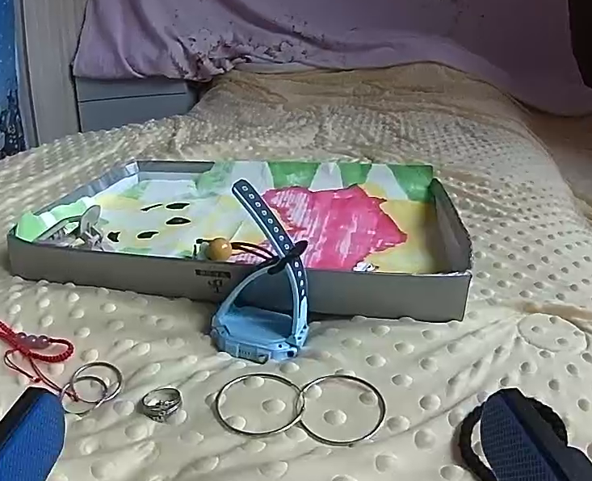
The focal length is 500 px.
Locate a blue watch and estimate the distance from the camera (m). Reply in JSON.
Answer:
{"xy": [262, 304], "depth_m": 0.318}

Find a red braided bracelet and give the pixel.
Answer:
[31,342]

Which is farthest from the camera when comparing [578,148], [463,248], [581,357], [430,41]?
[430,41]

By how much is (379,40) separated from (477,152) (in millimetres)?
792

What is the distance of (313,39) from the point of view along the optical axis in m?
1.438

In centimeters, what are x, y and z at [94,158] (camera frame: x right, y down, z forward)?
(-27.8, -11.5, 64.4)

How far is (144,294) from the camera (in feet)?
1.082

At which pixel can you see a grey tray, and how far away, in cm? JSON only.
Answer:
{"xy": [346, 294], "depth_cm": 30.6}

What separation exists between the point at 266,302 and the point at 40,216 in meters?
0.230

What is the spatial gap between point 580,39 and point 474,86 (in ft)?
2.254

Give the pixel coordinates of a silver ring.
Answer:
(160, 403)

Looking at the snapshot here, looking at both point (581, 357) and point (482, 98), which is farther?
point (482, 98)

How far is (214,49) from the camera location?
1.449 metres

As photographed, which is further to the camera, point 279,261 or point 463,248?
point 463,248

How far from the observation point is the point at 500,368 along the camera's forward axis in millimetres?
259

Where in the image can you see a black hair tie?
(468, 445)

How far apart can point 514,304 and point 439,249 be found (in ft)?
0.328

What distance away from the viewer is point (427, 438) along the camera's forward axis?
0.694 ft

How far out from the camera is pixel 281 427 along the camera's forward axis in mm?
223

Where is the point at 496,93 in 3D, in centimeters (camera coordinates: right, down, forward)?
(54.9, -40.1, 123.7)

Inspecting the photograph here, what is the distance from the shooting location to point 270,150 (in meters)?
0.709

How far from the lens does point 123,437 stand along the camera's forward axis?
0.710 ft
